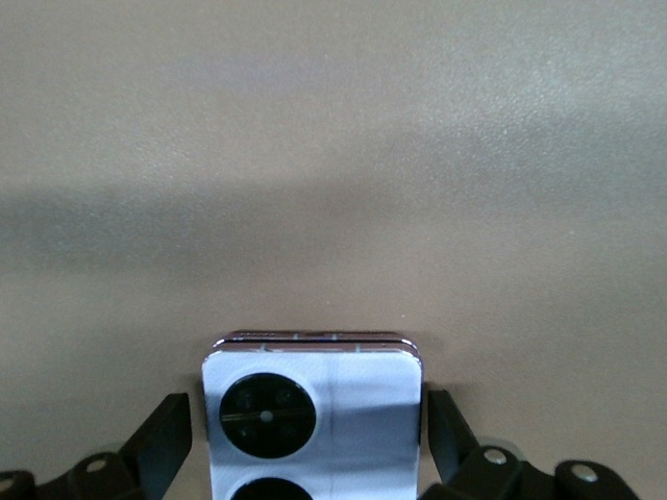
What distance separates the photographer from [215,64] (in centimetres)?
12.6

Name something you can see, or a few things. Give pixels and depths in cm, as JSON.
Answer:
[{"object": "flat pale lavender phone", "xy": [314, 417], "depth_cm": 13.0}]

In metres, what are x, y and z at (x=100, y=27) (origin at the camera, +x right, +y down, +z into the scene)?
(-0.073, -0.070, 0.124)

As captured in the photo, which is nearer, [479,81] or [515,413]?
[479,81]

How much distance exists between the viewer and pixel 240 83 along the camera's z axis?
0.415 ft

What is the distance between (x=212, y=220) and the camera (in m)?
0.135

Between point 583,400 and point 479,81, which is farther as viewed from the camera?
point 583,400

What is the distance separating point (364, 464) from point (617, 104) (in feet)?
0.466

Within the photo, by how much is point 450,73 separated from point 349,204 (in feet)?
0.169

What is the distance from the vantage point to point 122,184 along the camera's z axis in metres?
0.133

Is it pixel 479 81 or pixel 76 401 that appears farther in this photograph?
pixel 76 401

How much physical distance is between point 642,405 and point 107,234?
19.9cm

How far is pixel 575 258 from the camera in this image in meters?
0.135

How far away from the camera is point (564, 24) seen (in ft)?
0.400

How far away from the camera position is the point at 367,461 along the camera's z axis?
5.27 inches

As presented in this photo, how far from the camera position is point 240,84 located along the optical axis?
12.7 centimetres

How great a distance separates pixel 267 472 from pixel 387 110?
0.411ft

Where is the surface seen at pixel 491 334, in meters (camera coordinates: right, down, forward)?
(0.055, 0.029, 0.141)
